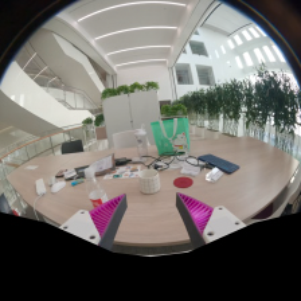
**Compute the norm of the vector from the pale wooden table at (x=148, y=202) to the white cup at (x=149, y=182). Measure in centimeters. Roughly is fine. Digits only.**
8

**Need depth of pixel (x=75, y=96) from the camera. Measure in centimeters. Roughly is fine. Digits only.**
438

**Roughly how far is pixel (x=148, y=97) from the green bag at (x=169, y=133) in the actual scene? Measure in centimeters. Roughly is fine. Digits only.**
244

**quick q: the green bag at (x=169, y=133) under 100 cm from the cam?**
yes

**quick q: pixel (x=86, y=73) farther from cam than pixel (x=109, y=144)?**
yes

